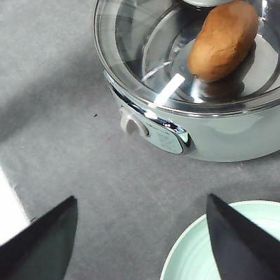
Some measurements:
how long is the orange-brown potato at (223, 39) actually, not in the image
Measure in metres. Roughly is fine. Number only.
0.09
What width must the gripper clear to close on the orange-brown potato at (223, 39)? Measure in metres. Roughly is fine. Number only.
0.05
